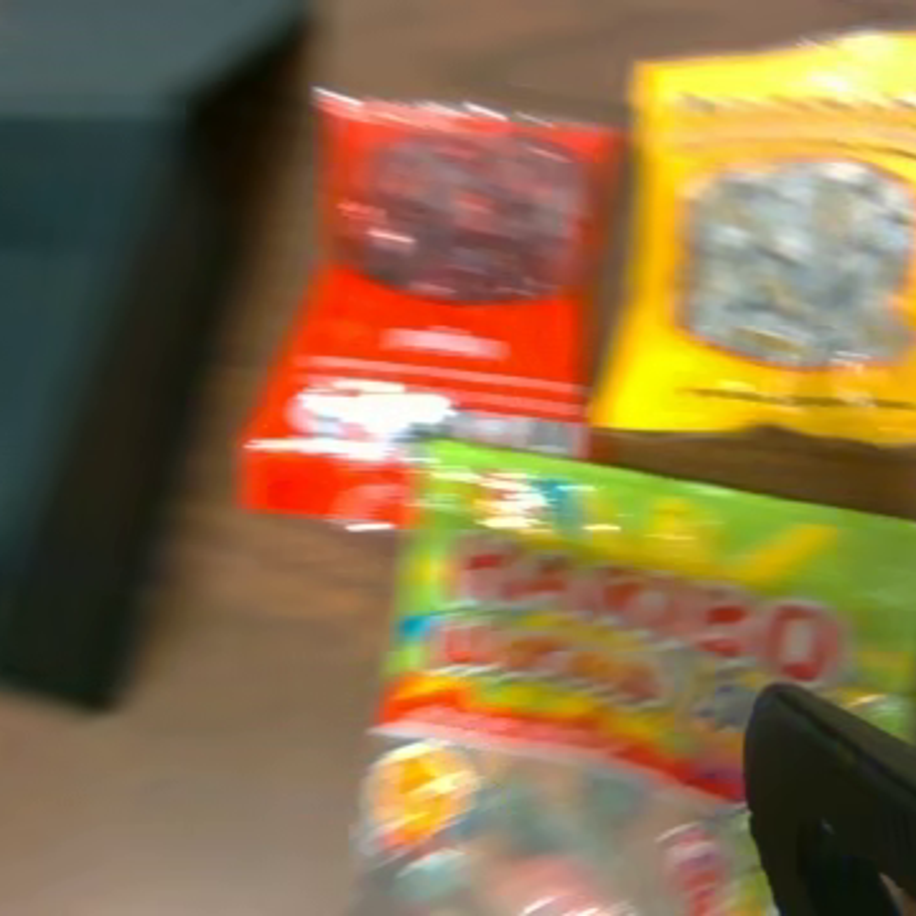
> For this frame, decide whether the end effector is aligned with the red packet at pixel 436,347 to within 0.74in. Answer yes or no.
no
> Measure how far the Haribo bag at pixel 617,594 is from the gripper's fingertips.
15.7cm
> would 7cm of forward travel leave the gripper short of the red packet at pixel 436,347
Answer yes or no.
yes
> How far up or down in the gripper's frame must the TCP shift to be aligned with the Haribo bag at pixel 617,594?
6.1cm down
